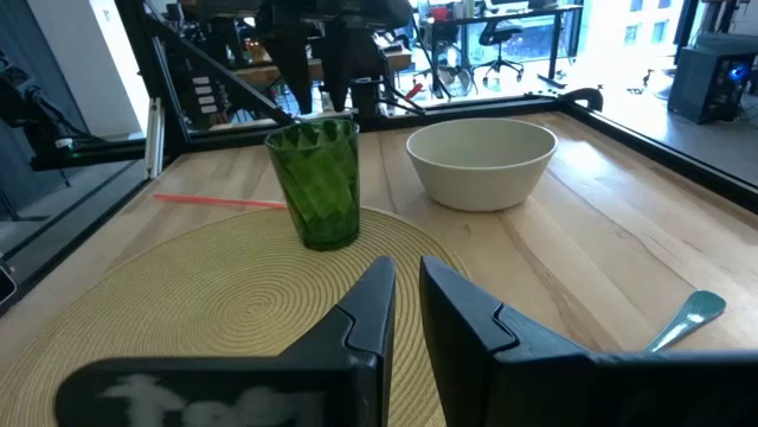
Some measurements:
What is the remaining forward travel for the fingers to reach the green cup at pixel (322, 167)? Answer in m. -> Around 0.234 metres
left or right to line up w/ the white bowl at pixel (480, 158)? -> Right
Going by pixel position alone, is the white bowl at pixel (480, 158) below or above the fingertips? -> Above
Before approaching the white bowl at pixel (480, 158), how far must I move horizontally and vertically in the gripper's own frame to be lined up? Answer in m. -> Right by 0.126 metres, then down by 0.060 metres
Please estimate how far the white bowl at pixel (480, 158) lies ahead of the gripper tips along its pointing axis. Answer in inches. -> Around 16.3 inches
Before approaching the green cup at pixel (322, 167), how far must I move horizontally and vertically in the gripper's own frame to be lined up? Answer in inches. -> Left by 2.3 inches, then down by 1.1 inches
